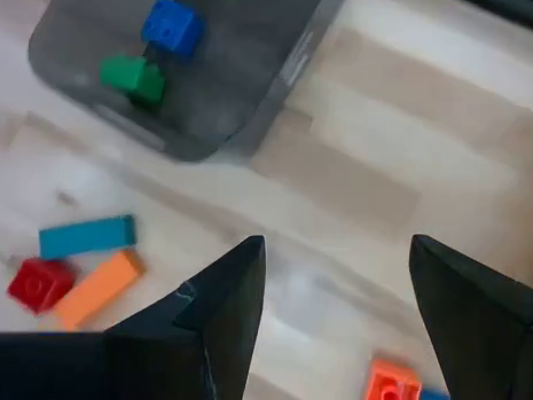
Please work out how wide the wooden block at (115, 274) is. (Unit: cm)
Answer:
2.6 centimetres
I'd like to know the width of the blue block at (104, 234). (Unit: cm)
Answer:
2.1 centimetres
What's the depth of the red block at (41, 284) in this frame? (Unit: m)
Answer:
0.278 metres
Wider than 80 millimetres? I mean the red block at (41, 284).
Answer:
Nope
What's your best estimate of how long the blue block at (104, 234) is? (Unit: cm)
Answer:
7.5 centimetres
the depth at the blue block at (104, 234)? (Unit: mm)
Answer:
283 millimetres
